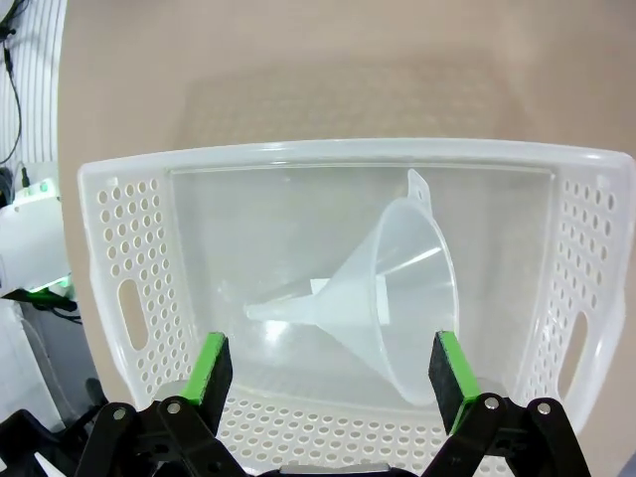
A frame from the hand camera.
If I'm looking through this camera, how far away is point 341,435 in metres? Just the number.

0.241

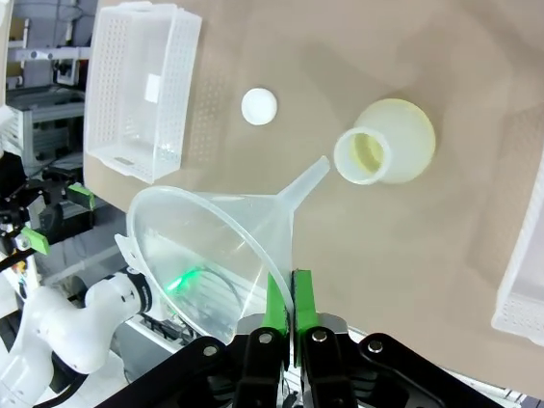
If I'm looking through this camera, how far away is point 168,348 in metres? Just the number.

0.922

